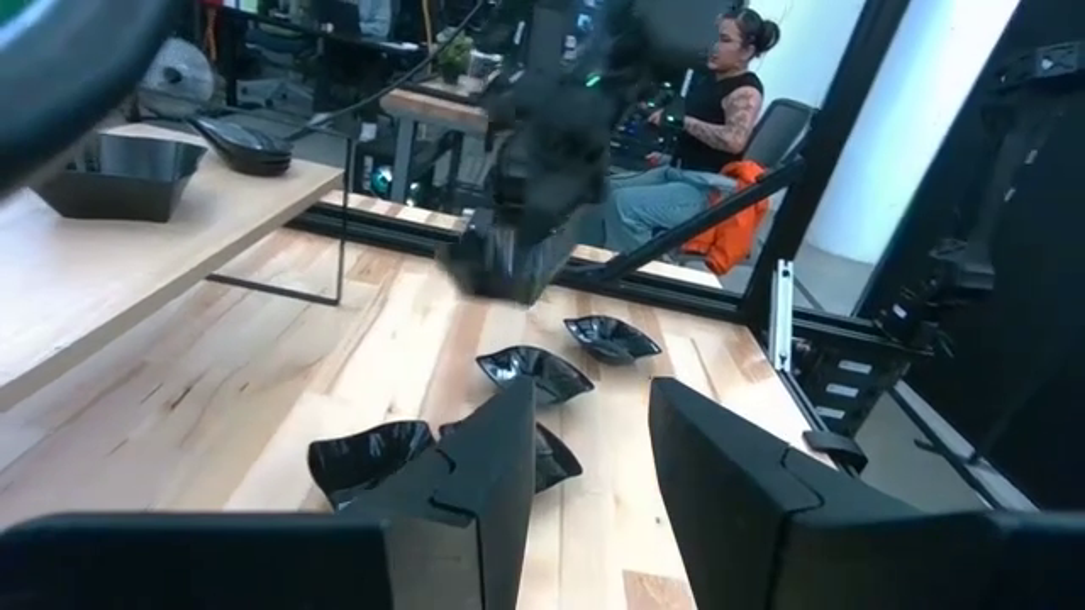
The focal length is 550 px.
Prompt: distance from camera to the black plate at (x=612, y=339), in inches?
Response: 24.3 inches

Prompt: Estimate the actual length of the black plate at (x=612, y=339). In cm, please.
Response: 9.7 centimetres

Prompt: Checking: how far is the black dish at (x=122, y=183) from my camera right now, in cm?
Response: 32.2 centimetres

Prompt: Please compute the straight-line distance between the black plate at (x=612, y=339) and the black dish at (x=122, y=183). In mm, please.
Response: 452 millimetres

